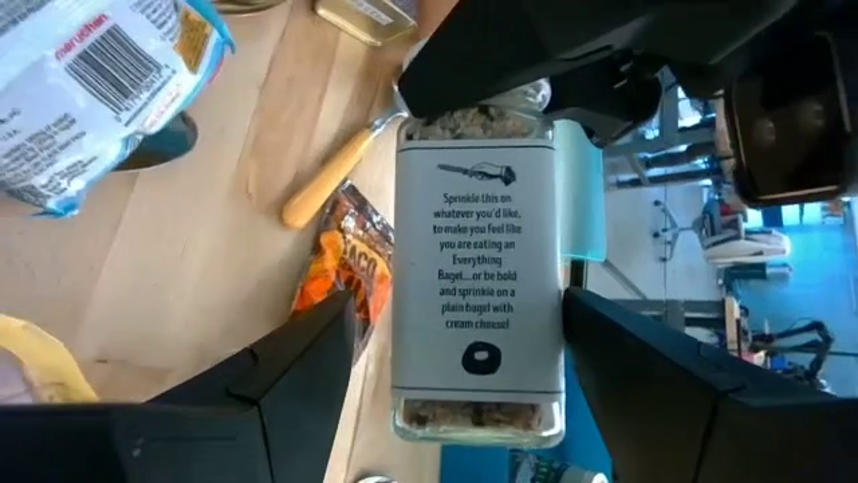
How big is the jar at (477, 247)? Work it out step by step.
Physical size ≈ 8.2 cm
Endpoints: (477, 106), (477, 443)
Size in pixels = 443 − 106 = 337 px
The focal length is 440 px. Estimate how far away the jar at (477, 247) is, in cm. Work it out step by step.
Distance = focal length × physical size ÷ size in pixels = 440 × 8.2 ÷ 337 = 10.7 cm
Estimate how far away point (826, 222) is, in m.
3.97
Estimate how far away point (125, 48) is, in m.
0.17
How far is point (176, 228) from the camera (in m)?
0.22
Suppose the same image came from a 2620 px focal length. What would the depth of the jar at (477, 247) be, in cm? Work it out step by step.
Distance = focal length × physical size ÷ size in pixels = 2620 × 8.2 ÷ 337 = 63.8 cm
